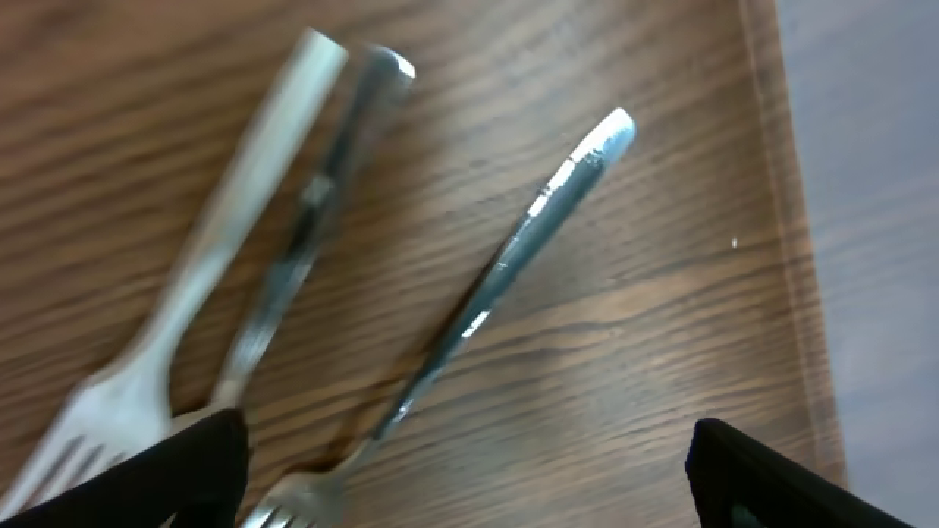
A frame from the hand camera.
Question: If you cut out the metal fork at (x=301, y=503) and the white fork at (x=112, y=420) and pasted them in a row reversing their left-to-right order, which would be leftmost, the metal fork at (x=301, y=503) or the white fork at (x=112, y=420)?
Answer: the metal fork

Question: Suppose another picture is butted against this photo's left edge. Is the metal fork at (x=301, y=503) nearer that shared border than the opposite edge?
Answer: yes

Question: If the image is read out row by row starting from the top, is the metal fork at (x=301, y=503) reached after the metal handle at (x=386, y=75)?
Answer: yes

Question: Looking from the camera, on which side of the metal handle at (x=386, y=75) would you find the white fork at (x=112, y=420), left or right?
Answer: left

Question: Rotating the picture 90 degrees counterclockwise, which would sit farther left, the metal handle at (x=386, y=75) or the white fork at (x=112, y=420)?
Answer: the metal handle

